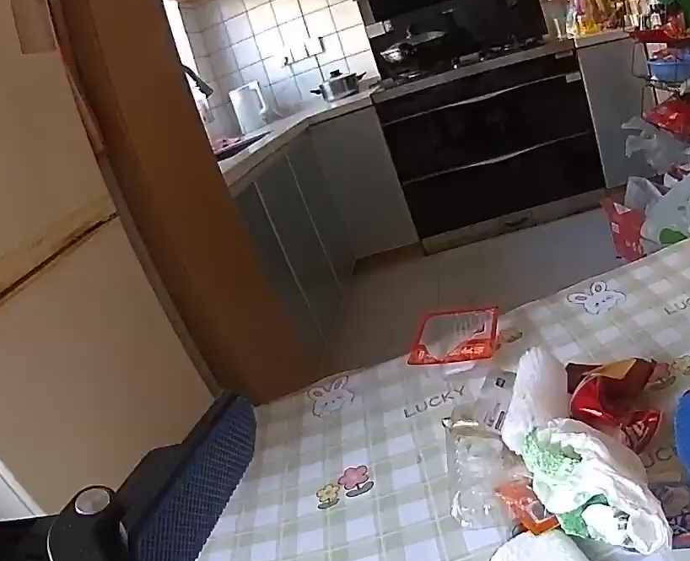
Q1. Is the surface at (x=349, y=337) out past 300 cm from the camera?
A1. No.

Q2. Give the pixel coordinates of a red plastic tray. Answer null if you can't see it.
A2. (x=455, y=337)

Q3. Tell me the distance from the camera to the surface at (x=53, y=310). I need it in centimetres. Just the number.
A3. 71

